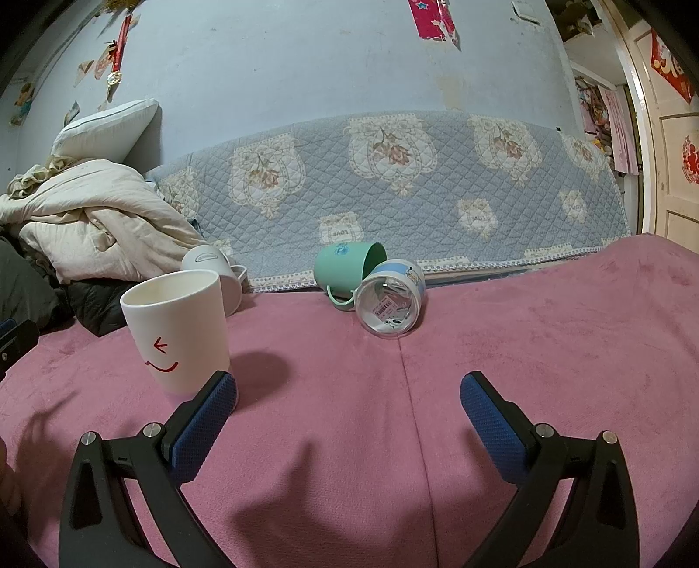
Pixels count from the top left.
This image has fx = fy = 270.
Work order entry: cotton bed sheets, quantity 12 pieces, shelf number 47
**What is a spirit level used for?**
A spirit level is used to check whether a surface is perfectly horizontal or vertical.

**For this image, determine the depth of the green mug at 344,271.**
15 inches

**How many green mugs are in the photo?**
There is one green mug.

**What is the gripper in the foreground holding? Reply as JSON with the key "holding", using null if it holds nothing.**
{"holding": null}

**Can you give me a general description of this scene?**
The photo shows a bed with a pink cover, with some cups and a clear container resting on it. Behind them are a quilted, flower-patterned headboard cover and a pale wall, with a pile of bedding and a pillow on the left. A door with red decorations stands on the right.

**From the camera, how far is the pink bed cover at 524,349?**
8 inches

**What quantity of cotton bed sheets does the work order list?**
12 pieces

